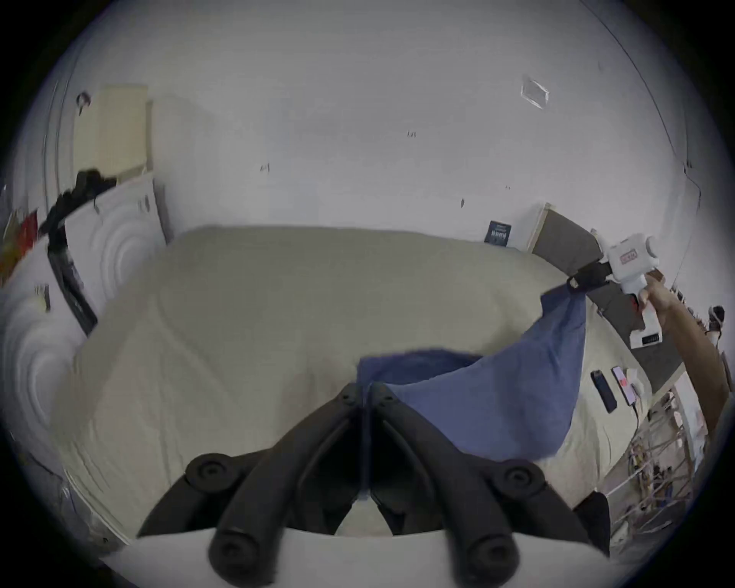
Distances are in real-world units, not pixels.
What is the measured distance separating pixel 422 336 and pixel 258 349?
353mm

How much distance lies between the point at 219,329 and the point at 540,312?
955 mm

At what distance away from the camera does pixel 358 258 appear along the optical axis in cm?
73.6

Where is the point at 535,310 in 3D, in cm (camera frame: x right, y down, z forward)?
(58.2, 5.4, 61.1)

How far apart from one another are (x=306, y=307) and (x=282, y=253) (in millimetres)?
316

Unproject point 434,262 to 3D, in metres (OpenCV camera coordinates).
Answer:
(0.249, -0.123, 0.787)

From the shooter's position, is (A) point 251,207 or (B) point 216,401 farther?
(A) point 251,207

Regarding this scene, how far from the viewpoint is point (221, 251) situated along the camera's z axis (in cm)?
68.1

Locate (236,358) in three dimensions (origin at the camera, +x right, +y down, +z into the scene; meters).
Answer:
(-0.258, 0.124, 0.366)

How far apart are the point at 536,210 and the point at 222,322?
1628 millimetres

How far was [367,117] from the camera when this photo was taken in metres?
0.720

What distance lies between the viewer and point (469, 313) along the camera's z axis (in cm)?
56.1

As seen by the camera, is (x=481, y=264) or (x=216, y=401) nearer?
(x=216, y=401)

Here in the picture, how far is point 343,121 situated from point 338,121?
0.064 feet

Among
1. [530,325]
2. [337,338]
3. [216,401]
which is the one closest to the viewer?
[216,401]

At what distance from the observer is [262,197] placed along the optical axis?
2.892 ft

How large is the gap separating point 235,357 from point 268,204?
803 millimetres

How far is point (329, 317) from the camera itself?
490 millimetres

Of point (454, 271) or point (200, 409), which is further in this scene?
point (454, 271)

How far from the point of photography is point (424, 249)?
34.47 inches

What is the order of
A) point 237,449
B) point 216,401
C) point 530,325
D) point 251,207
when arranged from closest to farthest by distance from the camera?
point 237,449
point 216,401
point 530,325
point 251,207

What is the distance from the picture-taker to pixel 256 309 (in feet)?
1.568

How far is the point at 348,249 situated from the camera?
0.794 metres
